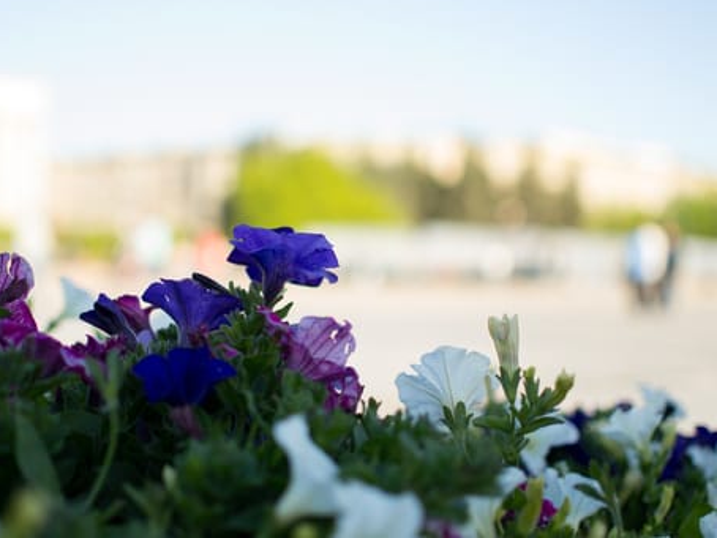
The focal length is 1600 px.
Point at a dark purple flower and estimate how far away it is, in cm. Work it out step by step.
Pixel: (283, 257)
Endpoints: (232, 250), (338, 265)
Apparent size = √((338 − 232)² + (265 − 250)²) = 107 px
Actual size ≈ 5.8 cm
Depth = focal length × actual size ÷ apparent size = 1600 × 5.8 ÷ 107 = 86.7 cm
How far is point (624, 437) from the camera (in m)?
0.884
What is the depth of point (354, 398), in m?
0.863
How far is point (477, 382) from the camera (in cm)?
86.3
